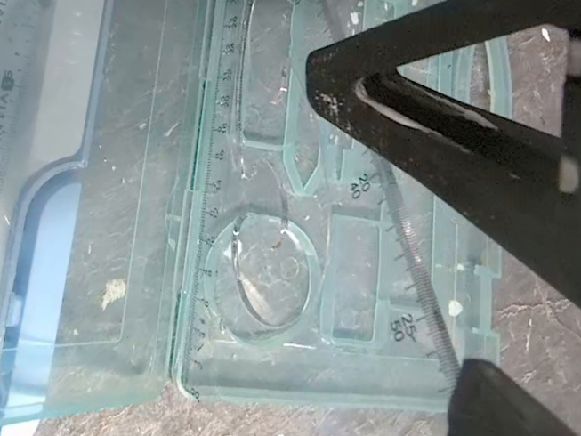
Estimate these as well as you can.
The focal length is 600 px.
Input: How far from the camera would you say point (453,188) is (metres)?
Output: 0.141
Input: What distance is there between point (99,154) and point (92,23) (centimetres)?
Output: 4.8
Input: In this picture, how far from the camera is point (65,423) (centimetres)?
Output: 22.1
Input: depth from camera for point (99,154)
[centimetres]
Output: 22.0
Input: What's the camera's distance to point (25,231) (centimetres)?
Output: 19.2
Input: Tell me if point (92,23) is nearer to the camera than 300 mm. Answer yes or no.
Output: yes
